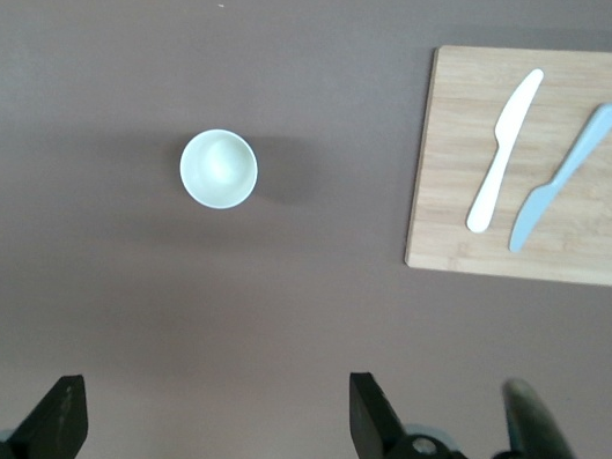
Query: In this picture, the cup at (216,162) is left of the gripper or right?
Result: left
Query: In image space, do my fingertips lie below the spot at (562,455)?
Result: no
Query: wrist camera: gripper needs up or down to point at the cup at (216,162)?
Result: up
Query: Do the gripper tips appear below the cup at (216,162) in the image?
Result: yes
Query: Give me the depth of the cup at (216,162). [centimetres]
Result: 48.6 centimeters
